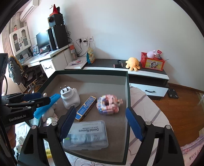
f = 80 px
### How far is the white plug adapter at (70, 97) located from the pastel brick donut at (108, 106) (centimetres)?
Approximately 9.7 centimetres.

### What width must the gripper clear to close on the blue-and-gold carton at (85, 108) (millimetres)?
Roughly 23 millimetres.

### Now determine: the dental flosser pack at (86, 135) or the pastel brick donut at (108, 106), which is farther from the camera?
The pastel brick donut, it's more distant.

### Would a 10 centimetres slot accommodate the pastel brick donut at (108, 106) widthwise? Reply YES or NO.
YES.

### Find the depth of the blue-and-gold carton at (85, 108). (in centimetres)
Close to 18.9 centimetres.

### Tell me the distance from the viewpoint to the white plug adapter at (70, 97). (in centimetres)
The camera is 18.7 centimetres from the white plug adapter at (70, 97).

